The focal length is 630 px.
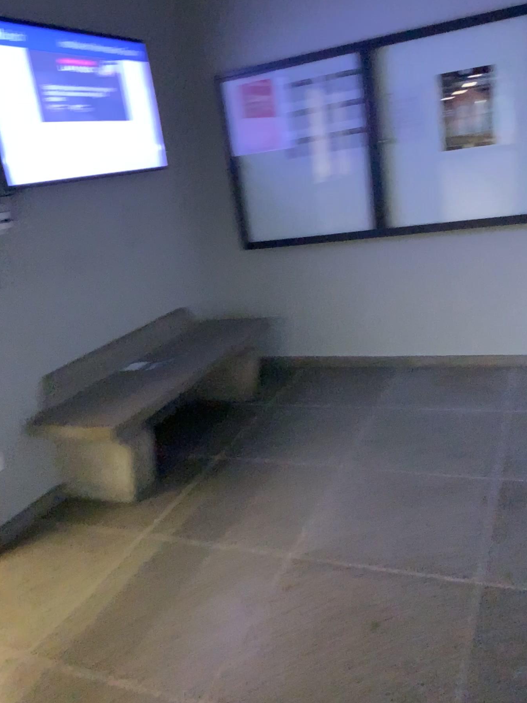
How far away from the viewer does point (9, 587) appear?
2.47 meters

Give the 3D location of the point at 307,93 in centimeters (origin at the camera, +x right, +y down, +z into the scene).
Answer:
(27, -159, 383)

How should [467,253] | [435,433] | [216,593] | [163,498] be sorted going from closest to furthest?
[216,593] → [163,498] → [435,433] → [467,253]

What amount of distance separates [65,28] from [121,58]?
0.38 m

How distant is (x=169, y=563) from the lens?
8.07ft

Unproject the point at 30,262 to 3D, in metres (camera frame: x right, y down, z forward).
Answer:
(-1.12, -0.43, 2.99)

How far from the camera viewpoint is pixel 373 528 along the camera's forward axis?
2.48 m

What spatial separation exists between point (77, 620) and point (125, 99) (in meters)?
2.65

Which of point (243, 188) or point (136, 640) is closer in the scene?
point (136, 640)

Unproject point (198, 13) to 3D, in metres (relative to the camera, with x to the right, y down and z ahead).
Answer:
(-0.42, -2.20, 4.04)

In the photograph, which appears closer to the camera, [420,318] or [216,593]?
[216,593]

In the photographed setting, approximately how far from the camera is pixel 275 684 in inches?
71.8

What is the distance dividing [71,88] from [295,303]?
1.97 meters

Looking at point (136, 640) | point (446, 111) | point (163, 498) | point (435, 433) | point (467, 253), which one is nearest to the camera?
point (136, 640)

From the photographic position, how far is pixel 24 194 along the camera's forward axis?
301 centimetres

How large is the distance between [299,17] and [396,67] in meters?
0.70

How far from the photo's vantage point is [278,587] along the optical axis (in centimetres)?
223

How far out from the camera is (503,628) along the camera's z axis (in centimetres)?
190

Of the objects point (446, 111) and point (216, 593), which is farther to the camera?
point (446, 111)

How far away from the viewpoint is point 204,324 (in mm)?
4180

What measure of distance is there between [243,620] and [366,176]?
8.92 ft

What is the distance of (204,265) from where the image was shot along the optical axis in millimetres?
4361

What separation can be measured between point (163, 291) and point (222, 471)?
4.56 feet
